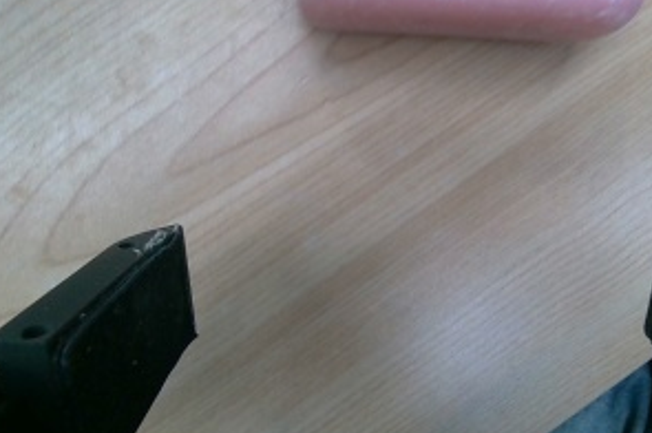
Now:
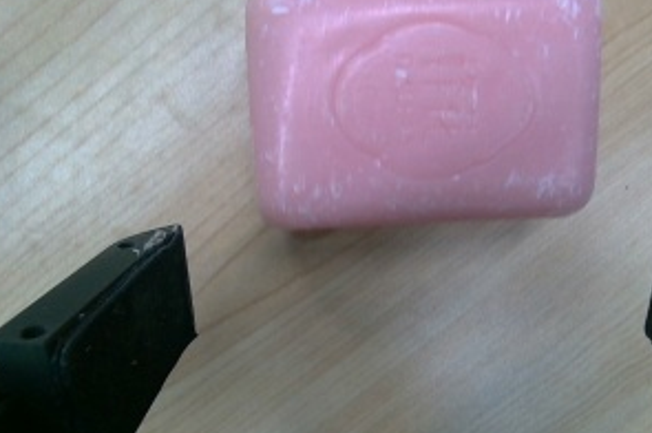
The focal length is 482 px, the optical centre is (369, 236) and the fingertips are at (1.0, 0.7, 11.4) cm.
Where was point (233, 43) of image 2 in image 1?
out of view
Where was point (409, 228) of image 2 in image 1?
[459, 50]
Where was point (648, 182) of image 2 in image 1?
out of view
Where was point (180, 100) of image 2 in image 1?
out of view
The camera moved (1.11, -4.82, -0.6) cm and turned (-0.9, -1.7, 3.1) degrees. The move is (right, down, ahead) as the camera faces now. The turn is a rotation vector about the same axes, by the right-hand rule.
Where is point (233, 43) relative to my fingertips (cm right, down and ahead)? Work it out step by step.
Same point in image 1: out of view, so can't triangulate
Depth ≈ 11.9 cm
Right of the camera = (x - centre x) · depth / focal length = (233 - 369) · 11.9 / 482 = -3.4 cm
Down from the camera = (y - centre y) · depth / focal length = (43 - 236) · 11.9 / 482 = -4.8 cm
Offset = (right, down, depth) - fingertips = (-3.4, -4.8, 11.9) - (1.0, 0.7, 11.4) = (-4.4, -5.5, 0.5) cm
Between the fingers? no
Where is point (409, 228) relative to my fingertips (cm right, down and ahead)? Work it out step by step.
Same point in image 1: (459, 50)
Lens distortion: small
Without the rotation = (459, 50) rotated by (0.9, 1.7, -3.1) degrees = (464, 35)
Shift in y = 35 - 228 = -193 px
Pixels from centre = 35 - 236 = -201 px
Depth = (focal length · move down - pixels from centre · move ahead) / shift = (482 · (-4.82) - (-201) · (-0.6)) / (-193) = (-2323.24 - 120.6) / (-193) = -2443.84 / (-193) = 12.7 cm
Right of the camera = (x - centre x) · depth / focal length = (409 - 369) · 12.7 / 482 = 1.1 cm
Down from the camera = (y - centre y) · depth / focal length = (228 - 236) · 12.7 / 482 = -0.2 cm
Offset = (right, down, depth) - fingertips = (1.1, -0.2, 12.7) - (1.0, 0.7, 11.4) = (0.1, -0.9, 1.3) cm
Between the fingers? maybe
